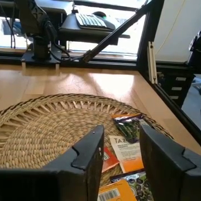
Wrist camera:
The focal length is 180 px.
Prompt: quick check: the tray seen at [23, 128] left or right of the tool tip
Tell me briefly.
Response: The lateral correction needed for the tray seen at [23, 128] is to the left.

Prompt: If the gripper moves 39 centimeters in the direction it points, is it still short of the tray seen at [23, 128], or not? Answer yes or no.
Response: no

